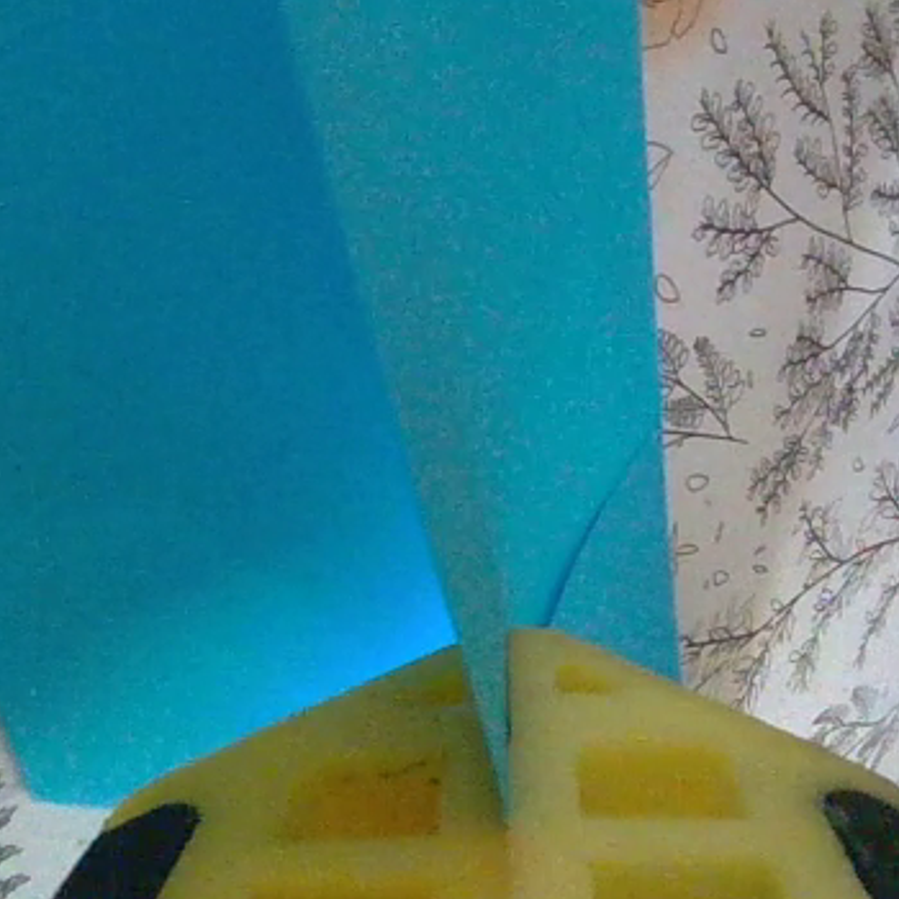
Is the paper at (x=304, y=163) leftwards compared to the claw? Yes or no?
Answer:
Yes
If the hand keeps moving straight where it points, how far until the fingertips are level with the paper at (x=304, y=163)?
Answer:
0.023 metres ahead.
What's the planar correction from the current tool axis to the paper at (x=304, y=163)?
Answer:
It's 0.020 metres to the left and 0.043 metres up in the gripper's frame.
